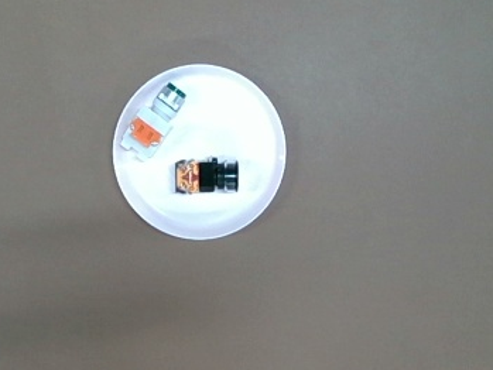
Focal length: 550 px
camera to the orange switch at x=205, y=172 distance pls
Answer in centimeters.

It's about 57.8 centimeters away.

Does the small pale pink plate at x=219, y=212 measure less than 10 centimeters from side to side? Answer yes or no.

no

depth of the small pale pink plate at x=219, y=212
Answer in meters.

Estimated at 0.604 meters.

